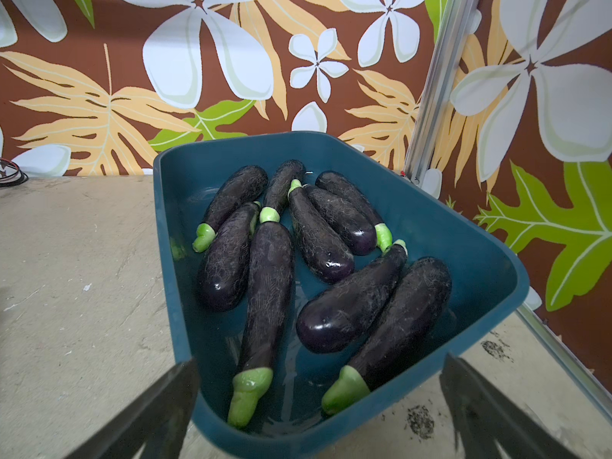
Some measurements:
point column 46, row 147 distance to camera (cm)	43.4
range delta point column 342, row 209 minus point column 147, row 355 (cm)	8.4
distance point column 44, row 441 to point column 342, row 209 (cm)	27.8
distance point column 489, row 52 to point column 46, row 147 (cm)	68.9
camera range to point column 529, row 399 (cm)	18.7
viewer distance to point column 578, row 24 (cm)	24.1
